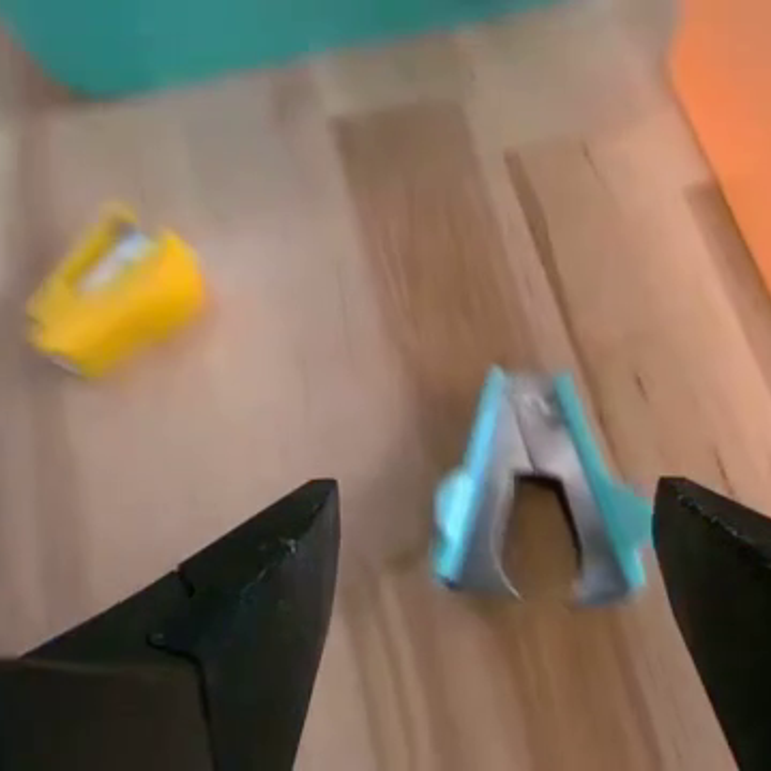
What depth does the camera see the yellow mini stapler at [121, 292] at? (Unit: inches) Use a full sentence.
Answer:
The yellow mini stapler at [121, 292] lies at roughly 6.2 inches from the camera.
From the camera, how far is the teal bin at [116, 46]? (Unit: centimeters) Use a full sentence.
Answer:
The teal bin at [116, 46] lies at roughly 17.9 centimeters from the camera.
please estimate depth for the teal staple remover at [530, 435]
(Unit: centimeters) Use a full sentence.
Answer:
The teal staple remover at [530, 435] has a depth from the camera of 15.8 centimeters.
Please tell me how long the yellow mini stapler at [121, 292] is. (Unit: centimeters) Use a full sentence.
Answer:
The estimate for the length of the yellow mini stapler at [121, 292] is 3.9 centimeters.
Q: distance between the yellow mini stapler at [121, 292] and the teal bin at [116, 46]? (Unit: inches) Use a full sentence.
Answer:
Measured in 3D, the distance from the yellow mini stapler at [121, 292] to the teal bin at [116, 46] is 2.8 inches.
